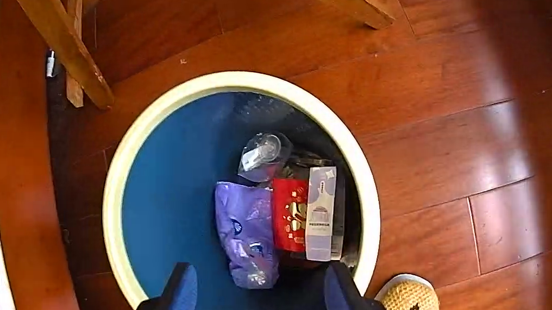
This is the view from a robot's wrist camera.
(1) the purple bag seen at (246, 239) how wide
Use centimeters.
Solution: 6.7
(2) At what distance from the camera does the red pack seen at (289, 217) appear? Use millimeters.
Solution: 407
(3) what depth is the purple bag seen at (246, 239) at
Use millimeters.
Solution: 401
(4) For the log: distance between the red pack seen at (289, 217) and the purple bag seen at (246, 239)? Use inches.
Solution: 2.3
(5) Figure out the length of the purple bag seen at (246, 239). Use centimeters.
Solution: 13.5
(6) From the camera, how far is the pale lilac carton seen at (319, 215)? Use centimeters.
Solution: 38.9
